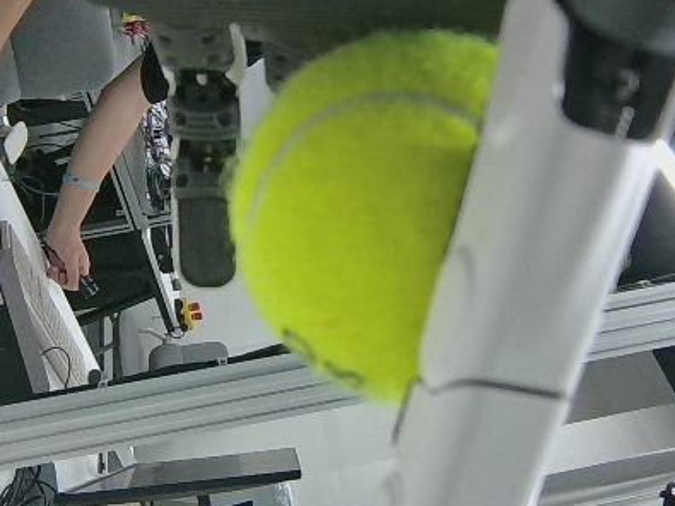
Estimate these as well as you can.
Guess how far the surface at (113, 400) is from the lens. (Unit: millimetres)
690mm.

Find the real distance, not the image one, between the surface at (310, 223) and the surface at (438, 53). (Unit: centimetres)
3.0cm.

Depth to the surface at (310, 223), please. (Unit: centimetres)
11.4cm.

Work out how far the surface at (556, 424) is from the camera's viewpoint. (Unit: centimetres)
10.3cm.

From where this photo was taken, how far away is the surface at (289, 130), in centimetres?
11.1cm.

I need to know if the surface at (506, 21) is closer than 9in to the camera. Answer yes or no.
Yes.

